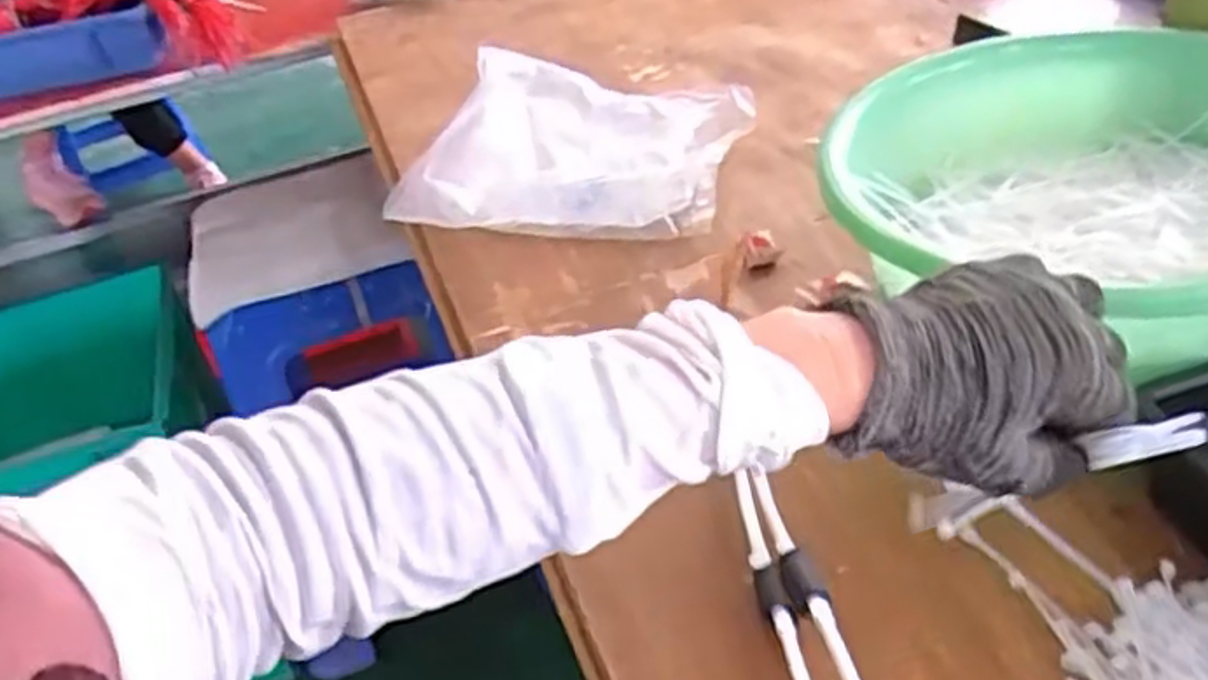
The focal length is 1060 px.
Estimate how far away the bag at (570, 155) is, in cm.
84.9
